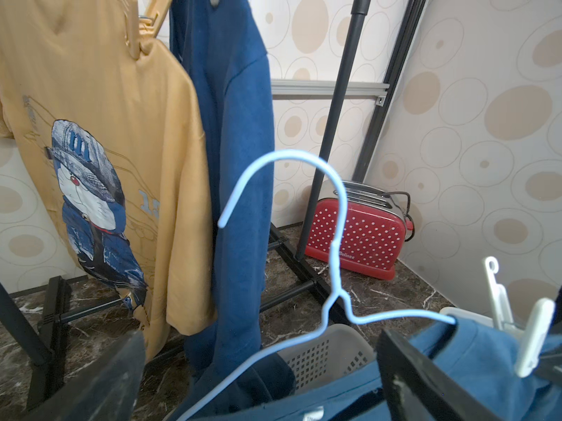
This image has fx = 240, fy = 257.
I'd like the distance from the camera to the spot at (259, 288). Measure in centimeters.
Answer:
About 19.9 centimeters.
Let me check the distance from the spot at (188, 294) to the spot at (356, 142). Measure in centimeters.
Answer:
About 78.9 centimeters.
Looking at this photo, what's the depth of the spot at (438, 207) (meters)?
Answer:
About 0.736 meters.
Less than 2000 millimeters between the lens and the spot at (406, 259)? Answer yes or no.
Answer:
Yes.
